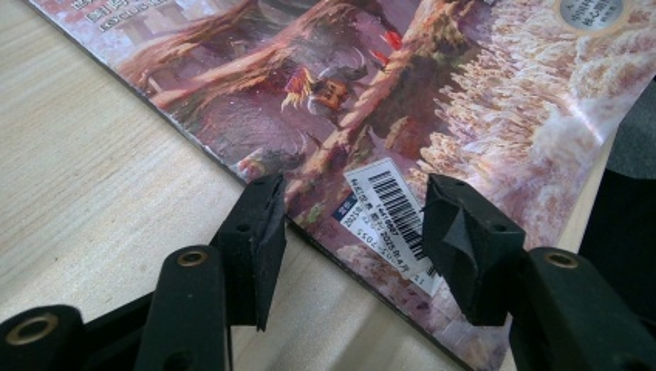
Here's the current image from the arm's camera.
<question>For this image, determine the depth of point 48,27.
[a] 5.6 inches
[b] 11.6 inches</question>
<answer>a</answer>
<question>camera to point 243,30 distance pls
[a] 10.1 inches
[b] 5.6 inches</question>
<answer>b</answer>
<question>Would you say point 390,198 is behind point 464,277, depth-wise, from the camera's view?
[a] Yes
[b] No</question>
<answer>a</answer>
<question>How far off is point 409,309 from whoever took this picture?
[a] 4.1 inches
[b] 8.6 inches
[c] 5.9 inches
[d] 12.5 inches</question>
<answer>a</answer>
<question>Check whether point 296,206 lies at a greater depth than point 471,232.
[a] Yes
[b] No</question>
<answer>a</answer>
<question>What's the length of the vector from point 390,198 to point 471,232?
[a] 0.8 inches
[b] 2.7 inches
[c] 1.2 inches
[d] 1.8 inches</question>
<answer>d</answer>
